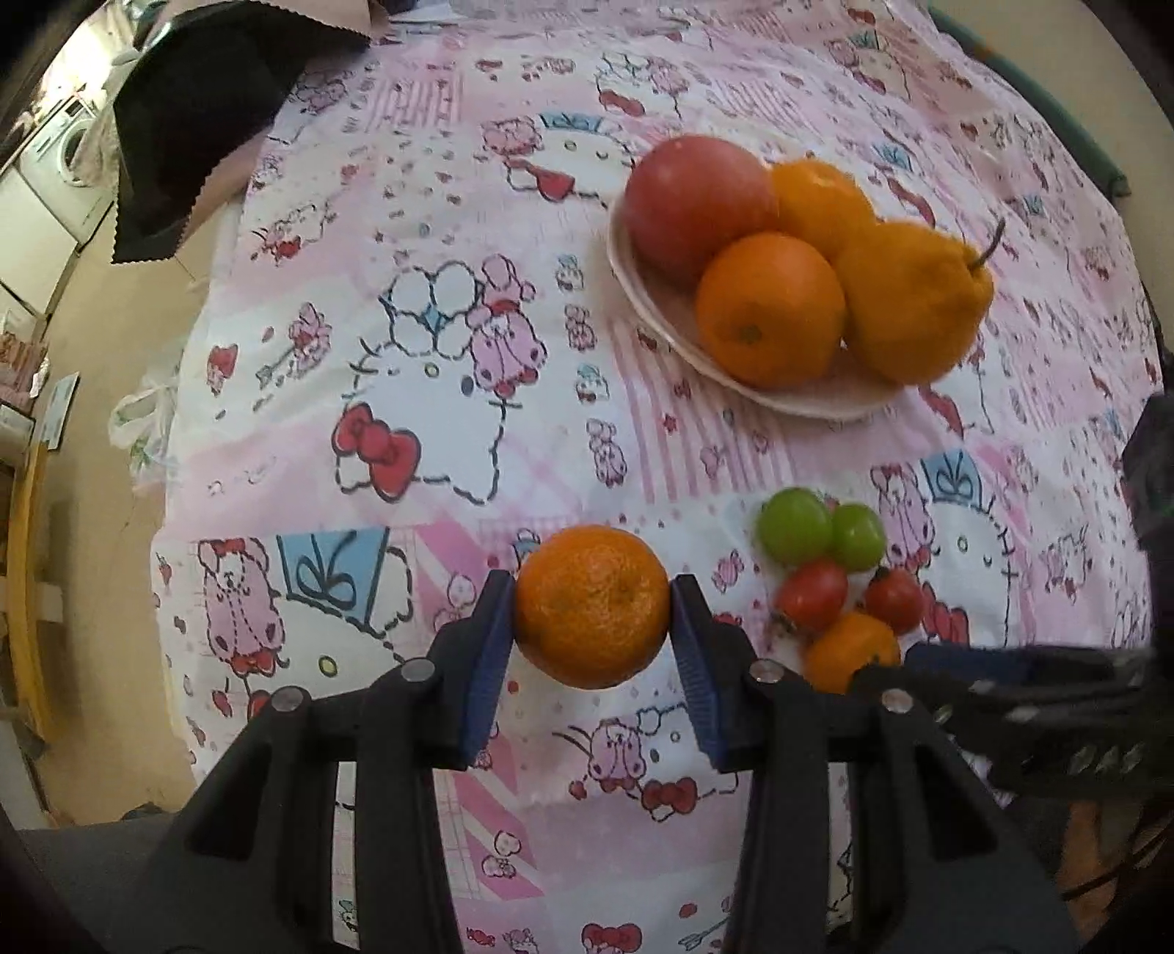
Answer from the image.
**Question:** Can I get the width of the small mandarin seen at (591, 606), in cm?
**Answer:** 3.9cm

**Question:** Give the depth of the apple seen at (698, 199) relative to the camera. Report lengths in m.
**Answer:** I'd say 0.173m.

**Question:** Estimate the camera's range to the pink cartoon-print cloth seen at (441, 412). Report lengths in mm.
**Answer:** Approximately 190mm.

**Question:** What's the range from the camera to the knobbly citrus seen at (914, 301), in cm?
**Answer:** About 15.1cm.

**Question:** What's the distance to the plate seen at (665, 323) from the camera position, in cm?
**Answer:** Roughly 20.3cm from the viewpoint.

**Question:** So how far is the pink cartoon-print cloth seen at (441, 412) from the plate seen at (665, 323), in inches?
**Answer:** 4.3in

